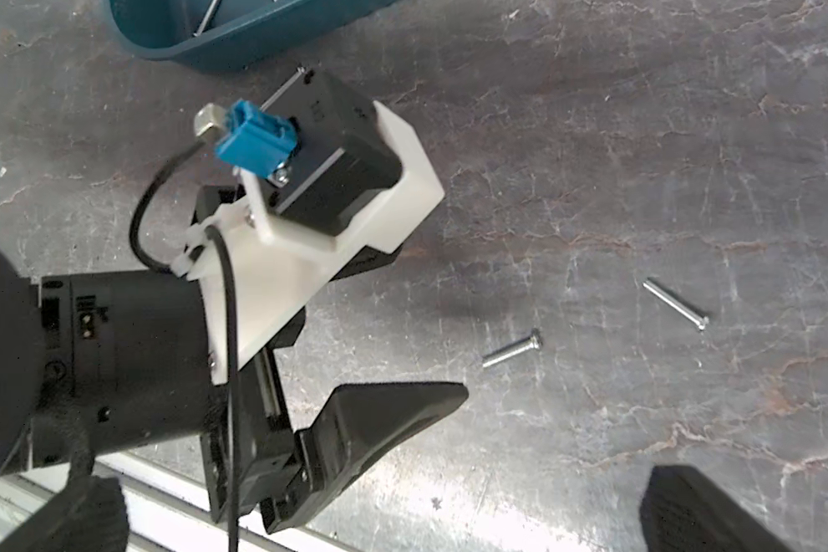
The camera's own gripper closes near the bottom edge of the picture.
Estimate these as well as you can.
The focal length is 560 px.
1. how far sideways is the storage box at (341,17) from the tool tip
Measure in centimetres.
3 left
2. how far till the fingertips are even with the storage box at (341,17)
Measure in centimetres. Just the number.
30
